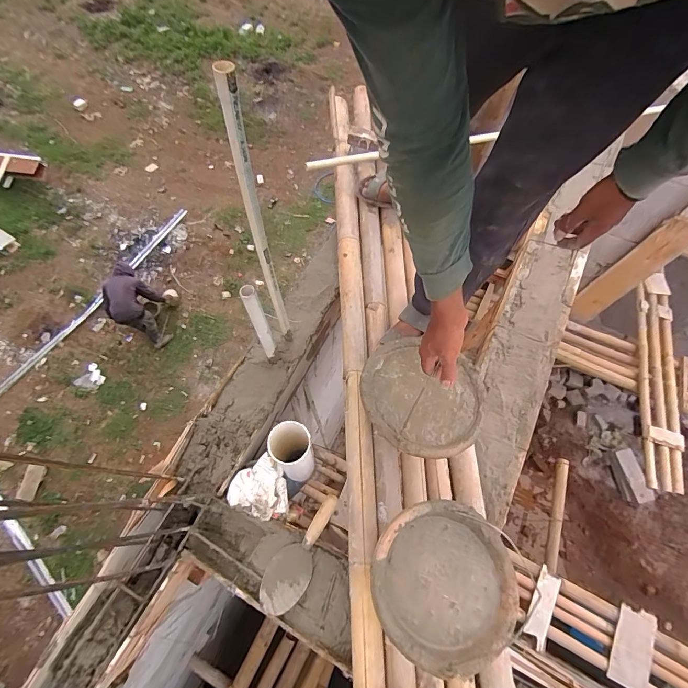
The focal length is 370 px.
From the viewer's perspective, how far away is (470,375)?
2.588 feet

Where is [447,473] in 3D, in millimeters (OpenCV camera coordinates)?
(245, 309, 874)

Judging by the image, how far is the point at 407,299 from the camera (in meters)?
1.072

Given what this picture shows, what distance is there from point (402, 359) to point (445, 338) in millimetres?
250

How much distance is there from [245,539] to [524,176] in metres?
0.915

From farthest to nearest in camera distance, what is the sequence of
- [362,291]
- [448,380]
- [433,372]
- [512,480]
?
[362,291]
[512,480]
[433,372]
[448,380]

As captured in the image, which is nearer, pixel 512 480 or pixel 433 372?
pixel 433 372

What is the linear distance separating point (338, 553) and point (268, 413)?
0.371 m

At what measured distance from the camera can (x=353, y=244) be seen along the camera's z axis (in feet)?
3.633

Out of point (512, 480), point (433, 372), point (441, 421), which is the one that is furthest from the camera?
point (512, 480)

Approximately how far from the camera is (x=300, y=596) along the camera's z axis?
0.784 metres

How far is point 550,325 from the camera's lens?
1.104 m

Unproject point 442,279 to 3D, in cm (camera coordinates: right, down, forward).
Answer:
(13.6, -9.0, 51.4)

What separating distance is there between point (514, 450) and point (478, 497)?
177 millimetres

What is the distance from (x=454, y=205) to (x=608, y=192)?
0.718 ft

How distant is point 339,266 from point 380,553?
0.761 metres

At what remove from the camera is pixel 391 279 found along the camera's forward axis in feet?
3.607

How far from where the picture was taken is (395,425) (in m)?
0.737

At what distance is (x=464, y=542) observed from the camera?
0.684m

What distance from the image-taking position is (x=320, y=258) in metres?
1.150

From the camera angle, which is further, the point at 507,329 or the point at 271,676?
the point at 271,676

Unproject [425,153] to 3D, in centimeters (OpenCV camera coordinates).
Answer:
(8.5, -20.0, 39.1)

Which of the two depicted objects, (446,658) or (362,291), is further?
(362,291)
